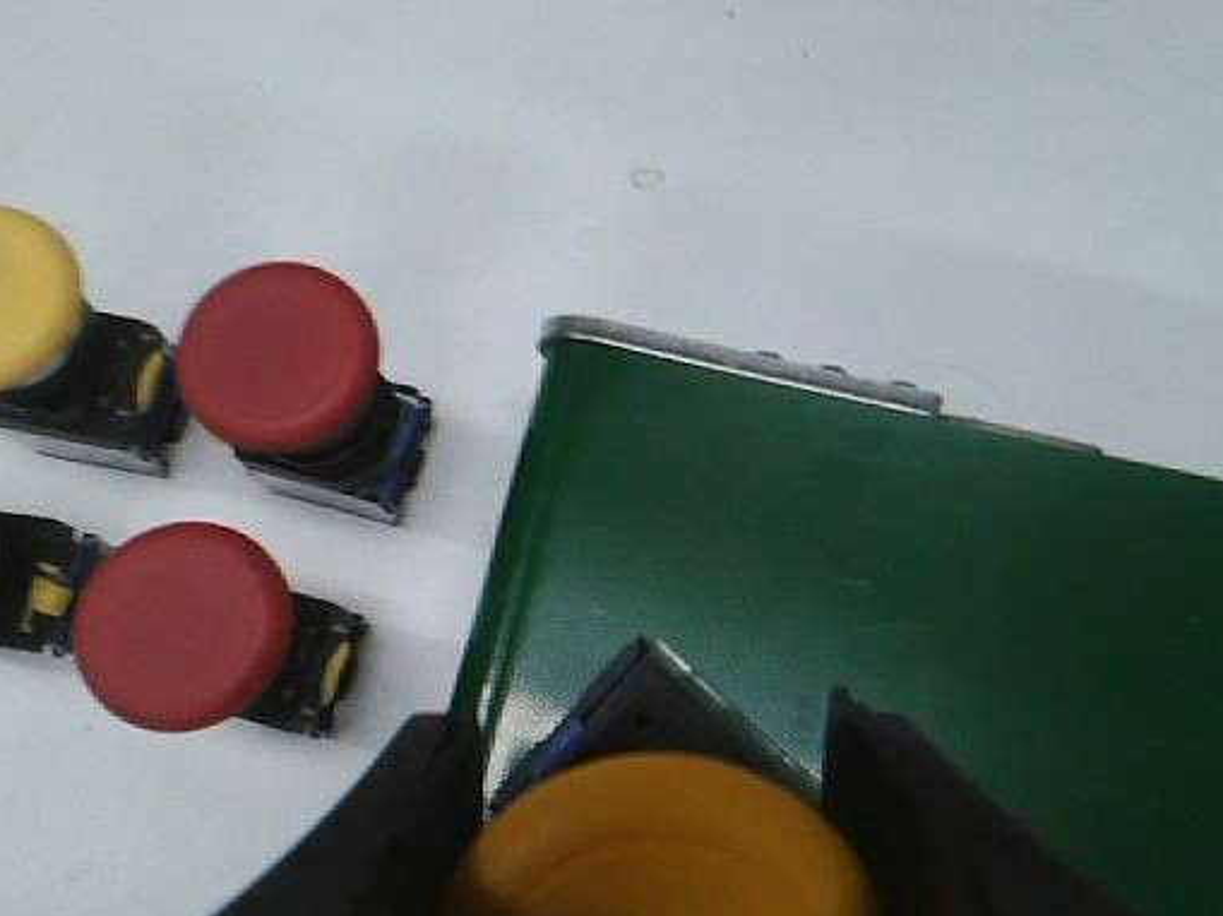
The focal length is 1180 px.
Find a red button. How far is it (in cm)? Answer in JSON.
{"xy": [183, 614], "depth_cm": 21.2}
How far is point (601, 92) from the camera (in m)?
0.32
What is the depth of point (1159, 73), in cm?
33.1
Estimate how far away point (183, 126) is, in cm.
31.7
